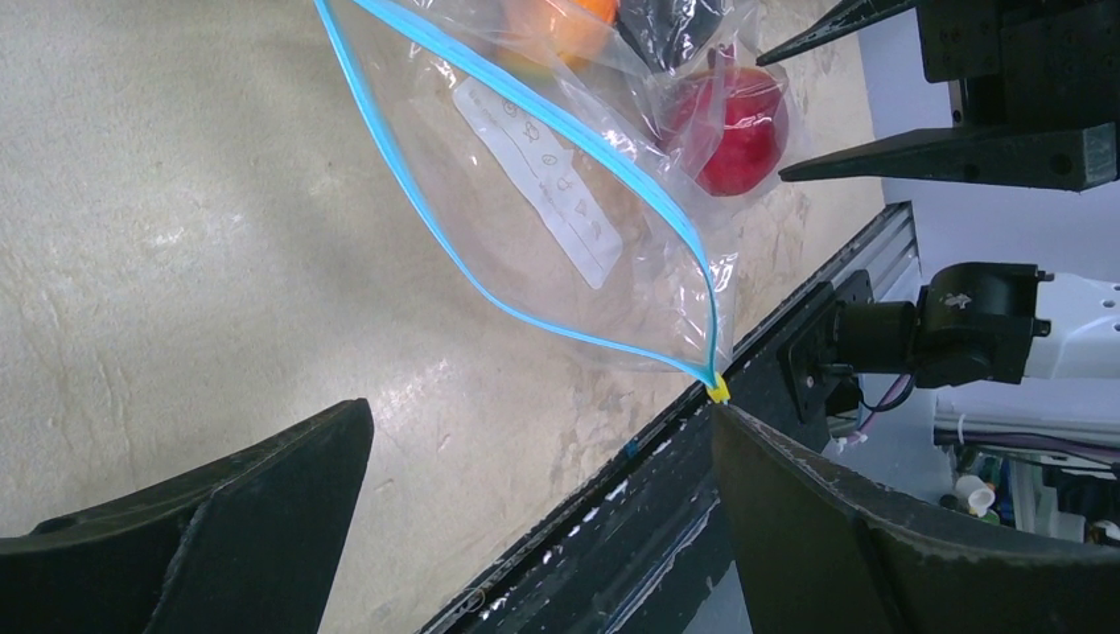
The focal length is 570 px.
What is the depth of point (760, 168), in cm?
32.3
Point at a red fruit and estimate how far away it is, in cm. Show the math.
Position in the image: (740, 164)
Edges: (706, 191), (748, 67)
Apparent size = √((748 - 706)² + (191 - 67)²) = 131 px
Actual size ≈ 6.9 cm
Distance from the camera = focal length · actual size / apparent size = 570 · 6.9 / 131 = 30.0 cm
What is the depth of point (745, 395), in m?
0.417
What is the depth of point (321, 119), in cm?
21.1
